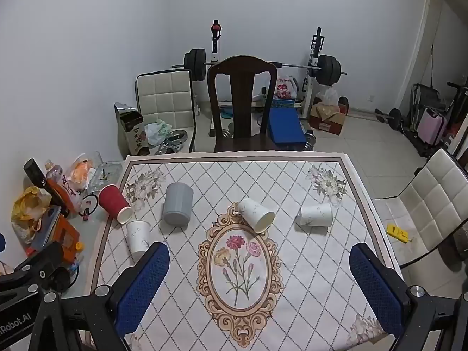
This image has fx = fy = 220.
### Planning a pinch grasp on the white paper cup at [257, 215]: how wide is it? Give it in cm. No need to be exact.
~6 cm.

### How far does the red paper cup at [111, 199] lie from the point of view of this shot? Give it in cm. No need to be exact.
~55 cm.

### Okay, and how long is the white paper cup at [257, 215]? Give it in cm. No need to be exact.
~10 cm.

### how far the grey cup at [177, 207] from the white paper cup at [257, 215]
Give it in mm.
~217 mm.

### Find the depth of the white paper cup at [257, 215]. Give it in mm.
~568 mm.

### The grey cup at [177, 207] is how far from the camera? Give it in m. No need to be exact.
~0.55 m.

